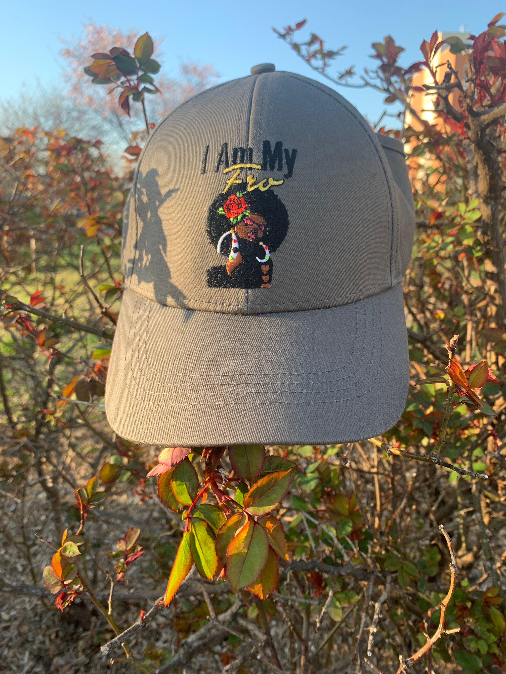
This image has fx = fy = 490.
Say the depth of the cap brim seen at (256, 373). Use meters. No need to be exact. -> 0.27
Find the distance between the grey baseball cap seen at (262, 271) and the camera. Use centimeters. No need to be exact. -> 29
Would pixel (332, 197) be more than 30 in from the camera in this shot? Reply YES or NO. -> NO
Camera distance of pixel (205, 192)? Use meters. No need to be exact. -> 0.30
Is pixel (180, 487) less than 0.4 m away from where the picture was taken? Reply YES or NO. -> YES
